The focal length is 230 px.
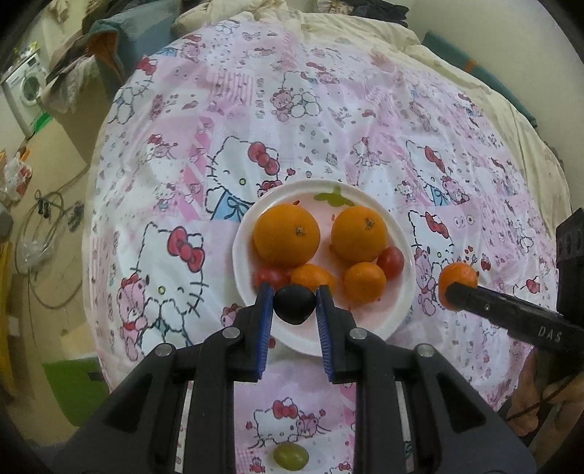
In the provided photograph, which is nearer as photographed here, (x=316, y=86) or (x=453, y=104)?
(x=316, y=86)

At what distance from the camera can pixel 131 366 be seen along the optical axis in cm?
13.8

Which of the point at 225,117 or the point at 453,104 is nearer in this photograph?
the point at 225,117

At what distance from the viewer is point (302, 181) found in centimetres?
25.6

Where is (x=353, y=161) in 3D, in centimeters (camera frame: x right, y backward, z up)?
(8.5, -30.3, 10.4)

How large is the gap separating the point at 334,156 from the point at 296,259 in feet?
0.564

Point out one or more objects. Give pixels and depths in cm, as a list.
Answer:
- dark grape (294, 304): 11.2 cm
- plate (401, 310): 20.5 cm

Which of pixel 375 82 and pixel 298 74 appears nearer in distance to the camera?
pixel 298 74

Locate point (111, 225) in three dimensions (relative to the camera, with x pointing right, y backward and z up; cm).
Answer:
(-22.1, -20.7, 1.0)

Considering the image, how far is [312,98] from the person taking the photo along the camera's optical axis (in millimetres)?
321

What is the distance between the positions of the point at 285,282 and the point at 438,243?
21.3cm

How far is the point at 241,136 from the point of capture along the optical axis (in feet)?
0.938

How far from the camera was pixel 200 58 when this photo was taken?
301 mm

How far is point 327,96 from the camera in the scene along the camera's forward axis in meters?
0.375

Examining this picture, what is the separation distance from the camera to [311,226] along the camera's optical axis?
204 millimetres

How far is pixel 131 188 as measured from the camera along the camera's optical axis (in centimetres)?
22.4

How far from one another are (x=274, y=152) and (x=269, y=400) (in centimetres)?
29.0

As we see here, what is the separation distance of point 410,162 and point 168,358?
0.389m
